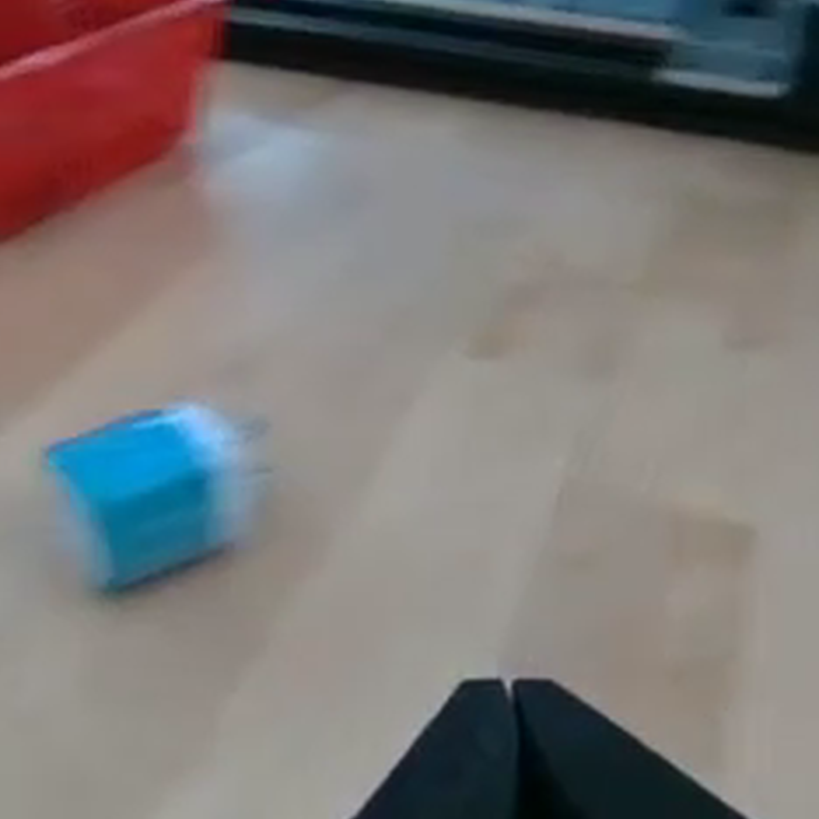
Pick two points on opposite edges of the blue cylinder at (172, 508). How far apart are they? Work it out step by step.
Real span ≈ 3.4 cm
Edges: (139, 415), (193, 566)
Span in pixels = √((193 - 139)² + (566 - 415)²) = 160 px
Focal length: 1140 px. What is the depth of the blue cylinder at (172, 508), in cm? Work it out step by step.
Distance from the camera = focal length × real span / span in pixels = 1140 × 3.4 / 160 = 24.2 cm
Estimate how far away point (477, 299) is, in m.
0.359
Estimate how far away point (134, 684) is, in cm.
22.3
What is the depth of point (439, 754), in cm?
8.7
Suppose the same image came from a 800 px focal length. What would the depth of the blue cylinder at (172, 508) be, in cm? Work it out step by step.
Distance from the camera = focal length × real span / span in pixels = 800 × 3.4 / 160 = 17.0 cm
